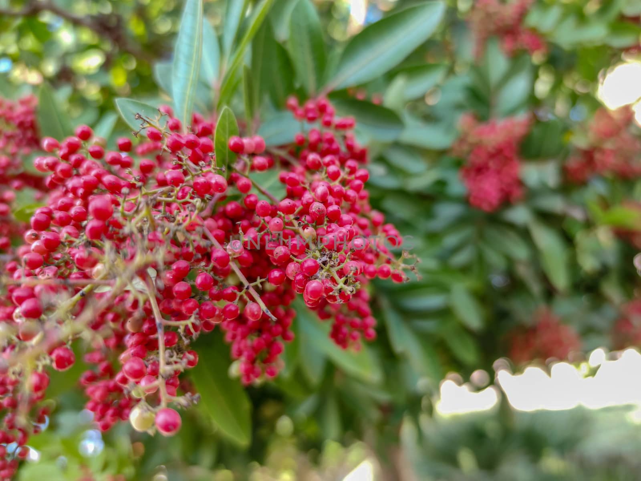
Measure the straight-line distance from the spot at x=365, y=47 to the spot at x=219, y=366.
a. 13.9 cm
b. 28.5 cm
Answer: a. 13.9 cm
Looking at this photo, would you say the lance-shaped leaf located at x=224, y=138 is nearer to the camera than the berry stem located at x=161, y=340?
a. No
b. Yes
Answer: a. No
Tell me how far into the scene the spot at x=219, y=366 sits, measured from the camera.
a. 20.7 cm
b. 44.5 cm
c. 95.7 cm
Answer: a. 20.7 cm
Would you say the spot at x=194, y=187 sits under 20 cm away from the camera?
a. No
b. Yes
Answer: b. Yes
